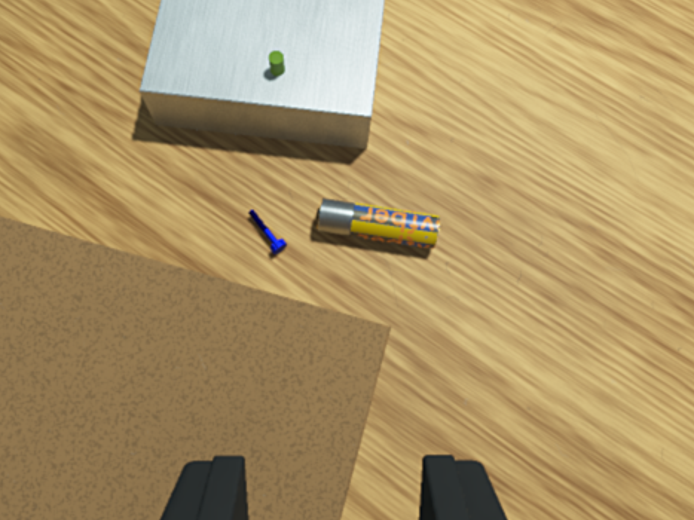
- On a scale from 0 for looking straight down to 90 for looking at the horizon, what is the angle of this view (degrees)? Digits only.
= 18
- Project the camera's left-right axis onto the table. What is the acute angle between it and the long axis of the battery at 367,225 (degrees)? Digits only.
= 9
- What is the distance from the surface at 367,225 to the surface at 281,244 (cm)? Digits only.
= 3.7
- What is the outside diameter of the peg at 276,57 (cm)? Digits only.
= 0.6
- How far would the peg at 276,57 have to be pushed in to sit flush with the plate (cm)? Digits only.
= 0.9
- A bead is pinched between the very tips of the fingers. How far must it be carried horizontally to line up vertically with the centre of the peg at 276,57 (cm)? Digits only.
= 16.6
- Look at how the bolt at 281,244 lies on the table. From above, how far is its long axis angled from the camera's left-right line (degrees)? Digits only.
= 52
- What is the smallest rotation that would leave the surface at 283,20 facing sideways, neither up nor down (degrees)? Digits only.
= 90
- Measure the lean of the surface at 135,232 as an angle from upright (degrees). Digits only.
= 90
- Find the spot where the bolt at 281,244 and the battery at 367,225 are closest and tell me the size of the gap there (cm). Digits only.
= 1.4
